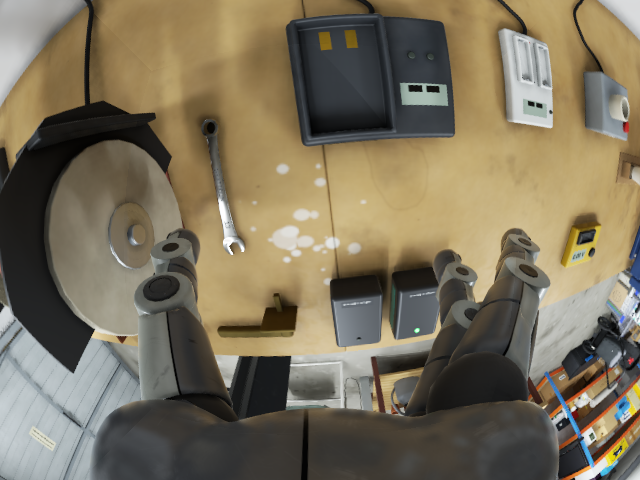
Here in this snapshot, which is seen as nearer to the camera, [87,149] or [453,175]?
[87,149]

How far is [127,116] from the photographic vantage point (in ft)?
0.427

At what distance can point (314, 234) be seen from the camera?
0.307 meters

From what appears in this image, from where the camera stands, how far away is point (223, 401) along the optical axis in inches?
2.51

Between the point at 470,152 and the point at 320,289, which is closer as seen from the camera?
the point at 470,152

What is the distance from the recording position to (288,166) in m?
0.268

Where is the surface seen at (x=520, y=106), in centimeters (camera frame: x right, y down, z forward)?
(24.6, -16.4, 20.5)

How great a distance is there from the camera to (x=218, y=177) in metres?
0.267

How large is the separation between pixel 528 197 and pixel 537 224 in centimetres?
6.0

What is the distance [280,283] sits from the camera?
1.119ft

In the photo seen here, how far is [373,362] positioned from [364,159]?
5.862 feet

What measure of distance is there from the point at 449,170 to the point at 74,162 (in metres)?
0.353

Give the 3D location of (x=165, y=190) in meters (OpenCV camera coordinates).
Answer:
(-0.143, -0.046, 0.198)

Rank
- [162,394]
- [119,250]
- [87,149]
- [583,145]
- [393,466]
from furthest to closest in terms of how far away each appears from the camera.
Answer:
[583,145], [119,250], [87,149], [162,394], [393,466]

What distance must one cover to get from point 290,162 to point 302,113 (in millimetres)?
77

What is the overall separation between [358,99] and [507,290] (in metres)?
0.203

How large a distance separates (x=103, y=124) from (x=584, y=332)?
4605 mm

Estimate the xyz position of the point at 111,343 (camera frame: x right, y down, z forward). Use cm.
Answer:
(-227.5, 112.9, 188.7)

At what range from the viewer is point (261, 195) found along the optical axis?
0.931ft

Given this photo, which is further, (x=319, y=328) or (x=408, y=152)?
(x=319, y=328)

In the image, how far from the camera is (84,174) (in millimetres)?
104

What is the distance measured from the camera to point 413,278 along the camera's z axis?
30.7 cm

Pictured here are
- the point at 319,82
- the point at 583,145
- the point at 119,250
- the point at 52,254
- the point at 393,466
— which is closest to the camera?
the point at 393,466
